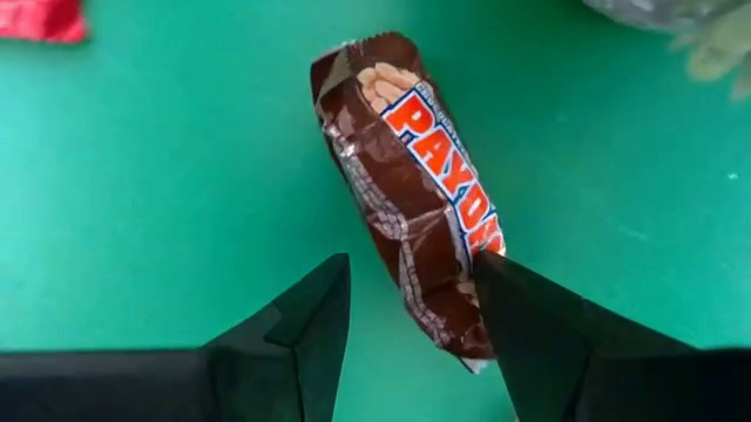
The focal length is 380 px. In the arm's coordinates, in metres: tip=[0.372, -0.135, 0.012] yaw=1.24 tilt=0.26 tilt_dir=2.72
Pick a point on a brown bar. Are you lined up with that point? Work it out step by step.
Brown bar: pixel (410, 188)
Spot straight below the gripper: (411, 274)
Error right in the picture: about -0.001 m
Error up in the picture: about 0.025 m
Picture right, in the arm's axes = (cos(yaw), sin(yaw)) = (cos(1.24), sin(1.24)) = (0.325, 0.946)
Picture up, in the arm's axes = (-sin(yaw), cos(yaw)) = (-0.946, 0.325)
Move = error right * picture right + error up * picture up = -0.001 * (0.325, 0.946) + 0.025 * (-0.946, 0.325) = (-0.024, 0.007) m
Target = tip + move = (0.372, -0.135) + (-0.024, 0.007) = (0.348, -0.128) m
Length of the move = sqrt((-0.024)^2 + 0.007^2) = 0.025 m
Lined up (within 0.02 m)? 0.025 >= 0.02, so no
